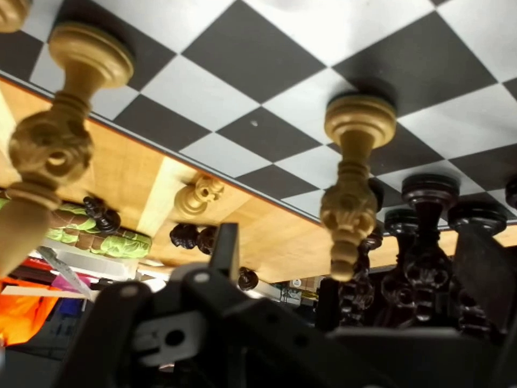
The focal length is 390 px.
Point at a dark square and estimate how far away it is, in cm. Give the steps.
Location: (243, 49)
Endpoints: (210, 26), (288, 87)
Apparent size = sqrt((288 - 210)^2 + (87 - 26)^2) = 99 px
Physical size: about 3.7 cm
Depth = focal length * physical size / apparent size = 390 * 3.7 / 99 = 14.6 cm
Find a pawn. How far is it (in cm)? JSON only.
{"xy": [106, 217], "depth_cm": 45.6}
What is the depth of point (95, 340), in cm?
8.7
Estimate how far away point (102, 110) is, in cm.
19.9
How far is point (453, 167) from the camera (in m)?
0.188
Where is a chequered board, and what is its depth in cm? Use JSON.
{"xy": [494, 70], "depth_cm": 12.6}
